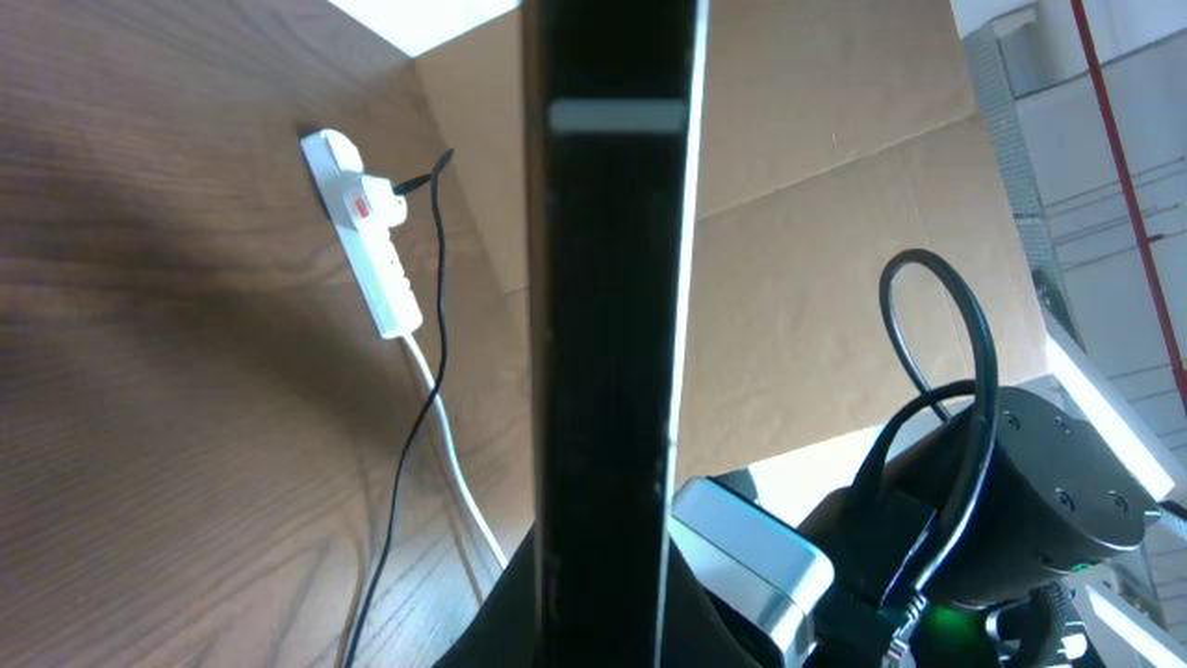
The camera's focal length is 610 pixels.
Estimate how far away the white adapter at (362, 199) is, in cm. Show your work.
Physical size ~ 20.3 cm
Endpoints: (333, 131), (418, 327)
Apparent size = sqrt((418 - 333)**2 + (327 - 131)**2) = 214 px
Distance from the camera = focal length * physical size / apparent size = 610 * 20.3 / 214 = 57.9 cm
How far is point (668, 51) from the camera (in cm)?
4.0
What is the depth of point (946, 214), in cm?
85.5
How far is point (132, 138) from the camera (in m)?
0.378
